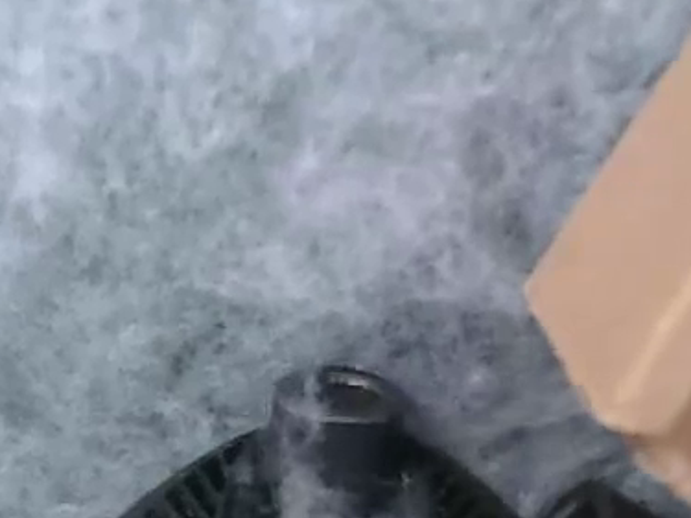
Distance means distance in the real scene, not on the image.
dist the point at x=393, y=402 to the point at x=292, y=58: 0.047 m
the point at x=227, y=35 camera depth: 0.110 m
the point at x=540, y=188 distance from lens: 0.108 m
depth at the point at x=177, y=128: 0.113 m
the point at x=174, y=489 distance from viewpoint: 0.106 m
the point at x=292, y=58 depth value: 0.110 m
